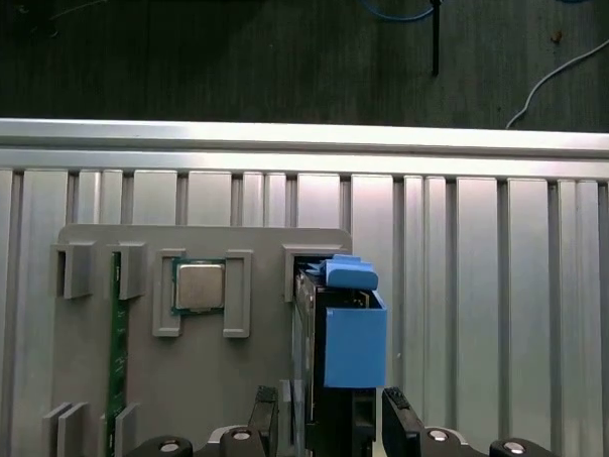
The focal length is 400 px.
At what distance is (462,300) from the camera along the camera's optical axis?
0.294m

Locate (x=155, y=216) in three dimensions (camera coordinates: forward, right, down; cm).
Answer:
(28.6, -10.7, -0.9)

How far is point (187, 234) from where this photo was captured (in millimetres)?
280

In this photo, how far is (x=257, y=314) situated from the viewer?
0.913 ft

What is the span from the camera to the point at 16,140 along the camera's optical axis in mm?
287

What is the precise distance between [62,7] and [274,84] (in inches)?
25.29

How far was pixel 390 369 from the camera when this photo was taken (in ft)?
0.941

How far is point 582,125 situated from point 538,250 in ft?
3.706

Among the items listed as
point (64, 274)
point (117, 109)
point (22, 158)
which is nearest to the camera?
point (64, 274)

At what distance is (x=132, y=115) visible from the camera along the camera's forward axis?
1.108 meters

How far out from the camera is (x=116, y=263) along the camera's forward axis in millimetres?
254

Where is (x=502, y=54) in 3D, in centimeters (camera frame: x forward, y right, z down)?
(117.1, 58.7, -51.4)

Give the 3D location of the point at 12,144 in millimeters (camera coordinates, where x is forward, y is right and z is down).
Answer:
(290, -215, -62)

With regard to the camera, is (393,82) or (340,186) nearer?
(340,186)

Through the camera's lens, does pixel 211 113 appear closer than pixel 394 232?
No

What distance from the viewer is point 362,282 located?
0.129 m

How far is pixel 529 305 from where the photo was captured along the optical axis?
296 millimetres

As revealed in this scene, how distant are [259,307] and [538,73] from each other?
49.70 inches

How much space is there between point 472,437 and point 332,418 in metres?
0.210

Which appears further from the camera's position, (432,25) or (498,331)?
(432,25)

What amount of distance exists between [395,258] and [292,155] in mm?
107

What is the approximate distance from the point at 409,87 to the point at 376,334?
1.145 meters

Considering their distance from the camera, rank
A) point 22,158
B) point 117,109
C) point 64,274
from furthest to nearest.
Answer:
point 117,109 > point 22,158 > point 64,274
